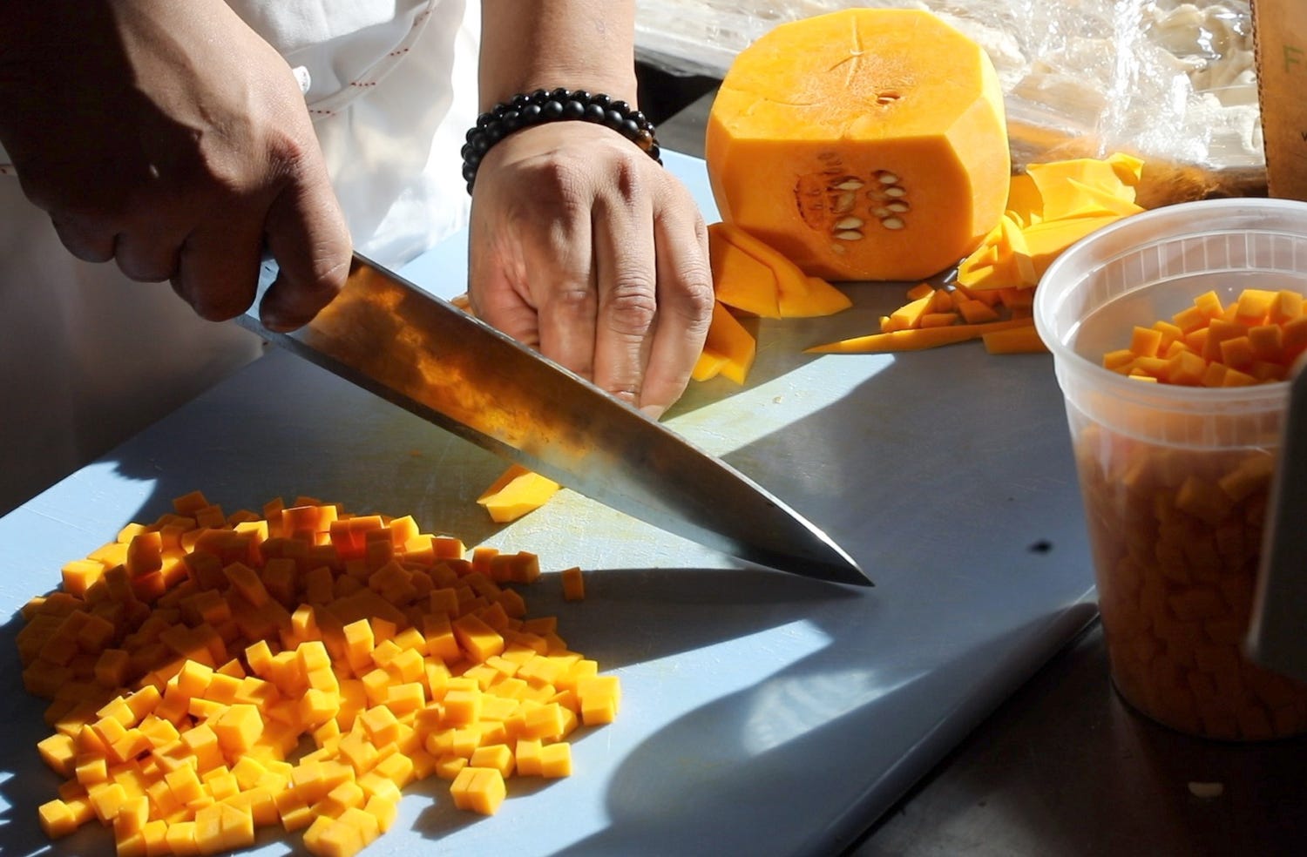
Question: Depth of the black beaded bracelet near x=554, y=112 from the viewer in inches?
Answer: about 31.9 in

Question: The black beaded bracelet near x=554, y=112 — how long is it in inches?
Answer: about 2.7 in

Question: Looking at the picture, what's the actual width of the butternut squash half near x=862, y=144 in inches?
Answer: about 5.0 in

